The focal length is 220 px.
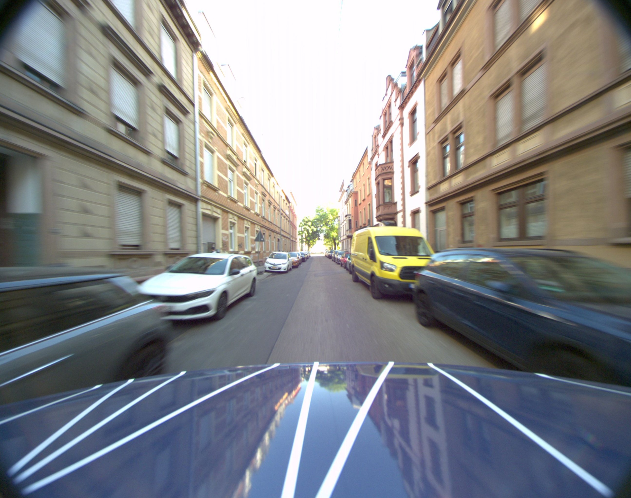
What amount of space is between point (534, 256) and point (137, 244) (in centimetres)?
1222

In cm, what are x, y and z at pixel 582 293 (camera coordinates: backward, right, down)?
(-235, 282, 44)

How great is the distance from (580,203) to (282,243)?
1235 inches

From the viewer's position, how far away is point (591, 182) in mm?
5128

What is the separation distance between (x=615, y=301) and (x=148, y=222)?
1027cm

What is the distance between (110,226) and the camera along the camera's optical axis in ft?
19.9

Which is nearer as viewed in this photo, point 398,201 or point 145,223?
point 145,223

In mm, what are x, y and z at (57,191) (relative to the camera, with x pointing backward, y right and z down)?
(-4857, -5694, -1322)

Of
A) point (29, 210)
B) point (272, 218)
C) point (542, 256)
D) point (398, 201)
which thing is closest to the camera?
point (29, 210)

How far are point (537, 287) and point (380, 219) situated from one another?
16.5 m

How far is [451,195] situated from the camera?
33.1ft

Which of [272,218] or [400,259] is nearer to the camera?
[400,259]

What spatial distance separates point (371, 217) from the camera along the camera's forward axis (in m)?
26.3

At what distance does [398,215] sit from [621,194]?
40.7ft

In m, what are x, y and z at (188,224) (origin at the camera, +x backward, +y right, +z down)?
(-9.78, -5.68, -1.19)

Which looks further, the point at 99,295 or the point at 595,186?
the point at 595,186

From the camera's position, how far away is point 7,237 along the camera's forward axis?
4.58 metres

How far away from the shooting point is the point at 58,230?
16.0ft

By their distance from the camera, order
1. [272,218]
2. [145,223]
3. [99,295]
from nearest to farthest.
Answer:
[99,295] → [145,223] → [272,218]

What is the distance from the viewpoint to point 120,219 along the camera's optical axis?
6624 mm

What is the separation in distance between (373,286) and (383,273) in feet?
2.66

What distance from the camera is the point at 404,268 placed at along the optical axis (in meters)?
6.13

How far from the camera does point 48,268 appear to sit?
15.2 feet
